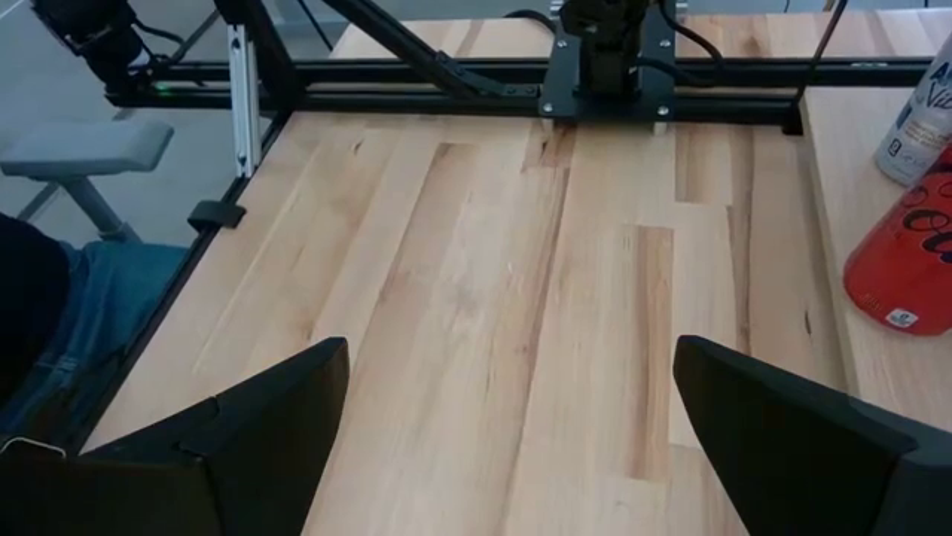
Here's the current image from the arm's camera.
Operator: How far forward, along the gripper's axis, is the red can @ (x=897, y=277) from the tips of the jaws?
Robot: 145 mm
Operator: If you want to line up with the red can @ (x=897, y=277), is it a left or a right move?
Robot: right
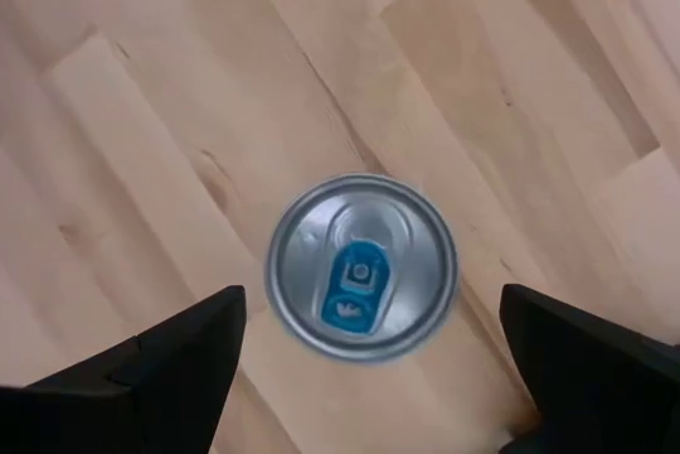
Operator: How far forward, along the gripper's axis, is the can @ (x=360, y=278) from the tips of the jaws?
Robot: 124 mm
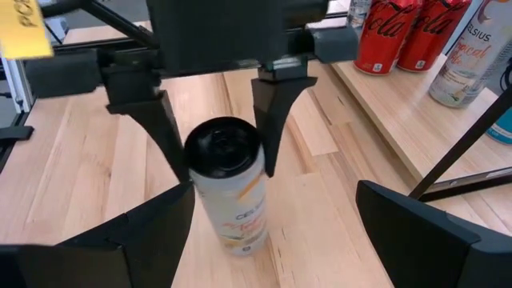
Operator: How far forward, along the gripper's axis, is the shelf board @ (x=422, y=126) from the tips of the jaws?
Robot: 234 mm
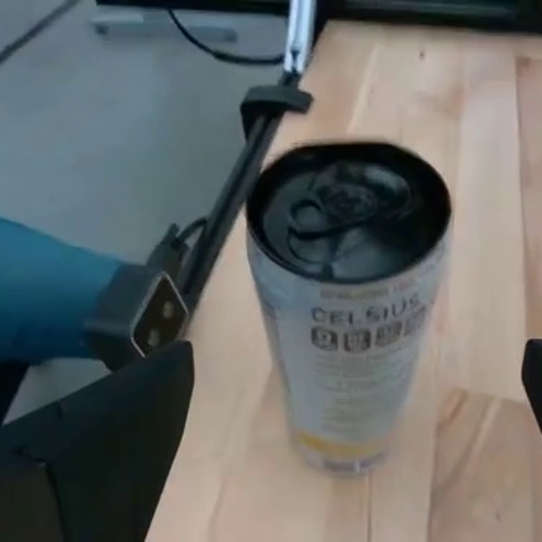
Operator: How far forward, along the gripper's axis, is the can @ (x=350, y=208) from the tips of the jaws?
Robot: 34 mm
